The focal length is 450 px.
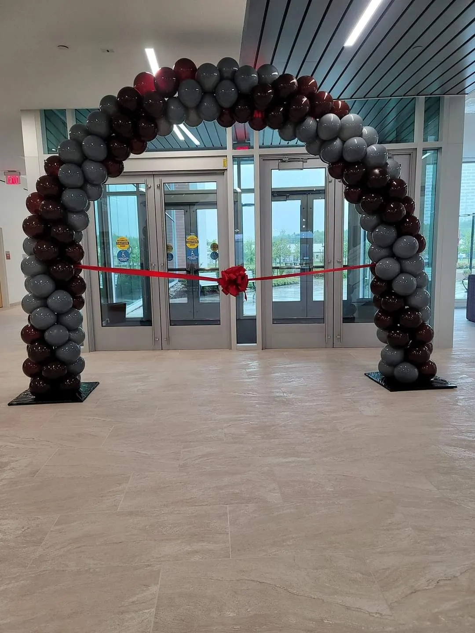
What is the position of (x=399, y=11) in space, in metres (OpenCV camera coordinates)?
(1.26, -2.37, 3.46)

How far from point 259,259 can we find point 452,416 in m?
3.38

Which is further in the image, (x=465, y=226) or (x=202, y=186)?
(x=465, y=226)

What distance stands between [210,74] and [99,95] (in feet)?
7.44

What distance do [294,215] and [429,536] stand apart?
16.0ft

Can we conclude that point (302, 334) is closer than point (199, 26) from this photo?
No

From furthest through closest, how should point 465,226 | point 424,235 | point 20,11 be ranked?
point 465,226
point 424,235
point 20,11

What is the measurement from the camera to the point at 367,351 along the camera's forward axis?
20.2ft

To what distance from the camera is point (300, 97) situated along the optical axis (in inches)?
154

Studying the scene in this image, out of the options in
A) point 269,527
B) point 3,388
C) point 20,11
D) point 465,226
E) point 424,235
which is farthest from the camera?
point 465,226

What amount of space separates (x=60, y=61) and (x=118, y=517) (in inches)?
173

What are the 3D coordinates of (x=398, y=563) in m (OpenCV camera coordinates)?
(0.70, 1.07, 1.93)

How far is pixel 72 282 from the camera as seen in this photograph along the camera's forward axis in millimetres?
4191

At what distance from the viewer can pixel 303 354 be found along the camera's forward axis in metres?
6.04

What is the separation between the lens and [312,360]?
5.66 m

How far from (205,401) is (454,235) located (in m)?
4.16

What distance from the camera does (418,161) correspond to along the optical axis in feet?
19.6

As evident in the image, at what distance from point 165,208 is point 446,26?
12.8ft

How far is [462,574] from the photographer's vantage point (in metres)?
1.86

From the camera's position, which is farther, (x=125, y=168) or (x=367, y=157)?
(x=125, y=168)

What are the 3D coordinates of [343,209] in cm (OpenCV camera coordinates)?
(149, -150, 623)

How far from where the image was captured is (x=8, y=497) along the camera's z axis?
253 cm

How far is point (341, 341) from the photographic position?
6.41 metres
